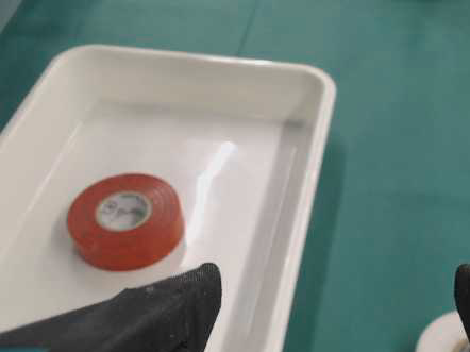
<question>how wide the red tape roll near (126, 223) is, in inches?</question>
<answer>It measures about 2.8 inches.</answer>
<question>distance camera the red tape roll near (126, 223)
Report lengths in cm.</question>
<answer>44.5 centimeters.</answer>
